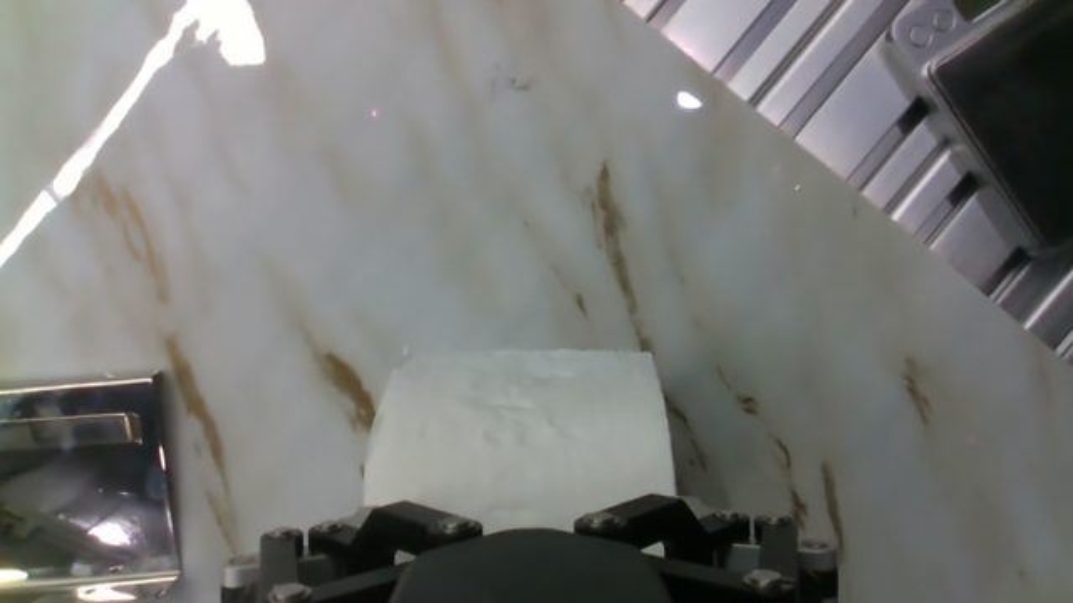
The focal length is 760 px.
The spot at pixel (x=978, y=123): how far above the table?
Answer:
~15 mm.
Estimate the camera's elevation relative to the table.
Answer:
~351 mm.
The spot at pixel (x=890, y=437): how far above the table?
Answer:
~0 mm.
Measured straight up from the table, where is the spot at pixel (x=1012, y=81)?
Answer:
~15 mm.
